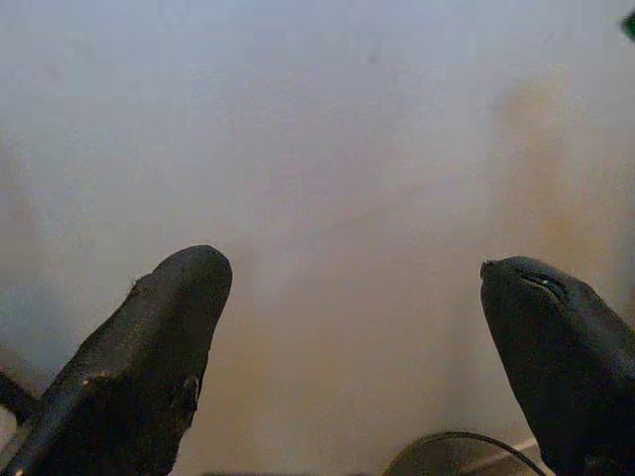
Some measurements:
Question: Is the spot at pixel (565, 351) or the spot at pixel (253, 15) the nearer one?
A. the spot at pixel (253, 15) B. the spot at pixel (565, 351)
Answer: B

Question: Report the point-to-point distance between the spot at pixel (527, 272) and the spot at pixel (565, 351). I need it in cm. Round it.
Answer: 2 centimeters

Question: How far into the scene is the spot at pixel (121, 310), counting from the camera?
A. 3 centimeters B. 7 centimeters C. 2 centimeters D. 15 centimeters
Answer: B

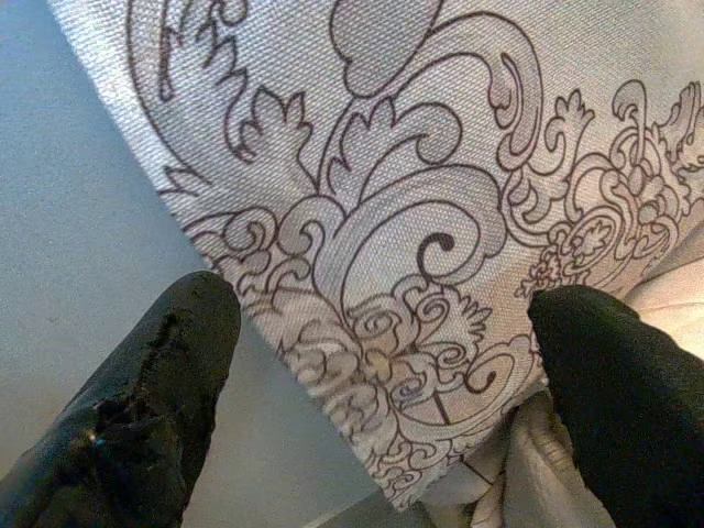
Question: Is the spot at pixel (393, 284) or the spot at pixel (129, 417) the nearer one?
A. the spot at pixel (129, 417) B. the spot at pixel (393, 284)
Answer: A

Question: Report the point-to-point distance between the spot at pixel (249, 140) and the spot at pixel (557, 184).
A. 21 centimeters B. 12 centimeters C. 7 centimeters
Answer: B

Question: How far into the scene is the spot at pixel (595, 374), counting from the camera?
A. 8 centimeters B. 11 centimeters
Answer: A

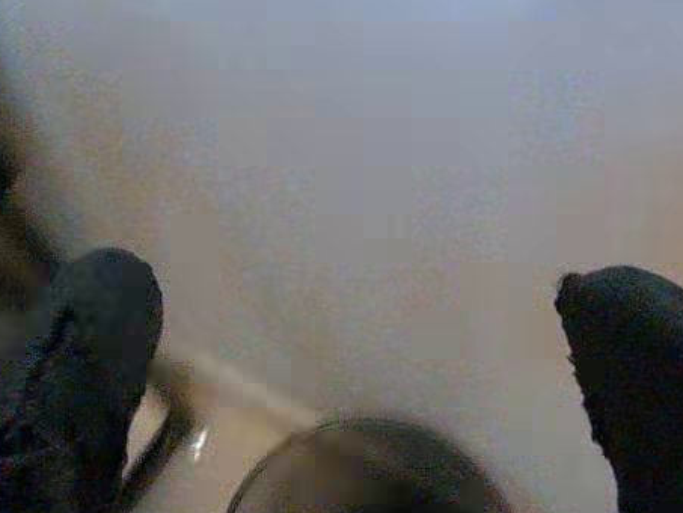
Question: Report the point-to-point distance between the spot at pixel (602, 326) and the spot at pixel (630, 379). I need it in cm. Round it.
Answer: 1 centimeter

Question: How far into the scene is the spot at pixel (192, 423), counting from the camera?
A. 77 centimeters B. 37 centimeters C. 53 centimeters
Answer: A

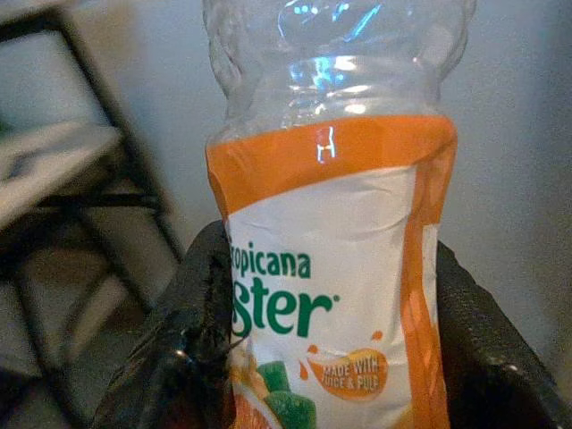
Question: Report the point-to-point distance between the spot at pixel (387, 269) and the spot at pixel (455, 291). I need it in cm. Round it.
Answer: 2 centimeters

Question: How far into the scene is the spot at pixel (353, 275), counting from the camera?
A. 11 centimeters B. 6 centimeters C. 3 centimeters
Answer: B

